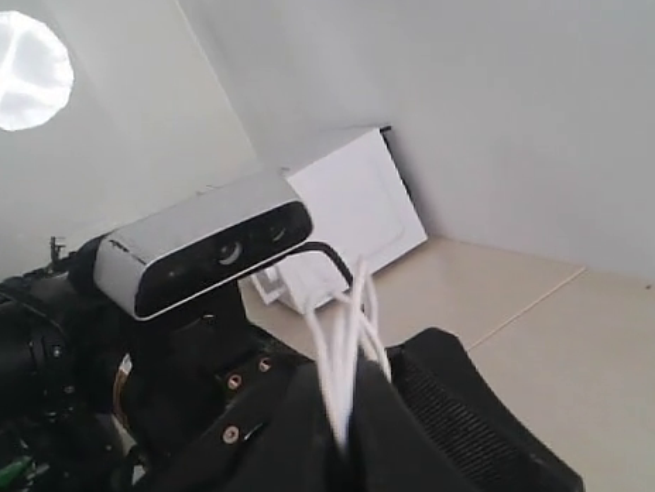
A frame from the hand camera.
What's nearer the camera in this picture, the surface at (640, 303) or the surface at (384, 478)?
surface at (384, 478)
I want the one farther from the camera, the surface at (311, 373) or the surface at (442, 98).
surface at (442, 98)
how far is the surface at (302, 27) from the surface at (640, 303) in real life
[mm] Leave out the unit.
834
